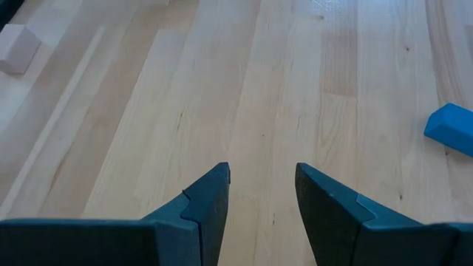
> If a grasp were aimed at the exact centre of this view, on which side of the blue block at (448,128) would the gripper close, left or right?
Left.
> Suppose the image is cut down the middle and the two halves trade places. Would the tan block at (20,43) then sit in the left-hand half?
No.
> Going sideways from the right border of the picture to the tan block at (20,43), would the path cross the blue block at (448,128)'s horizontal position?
Yes.
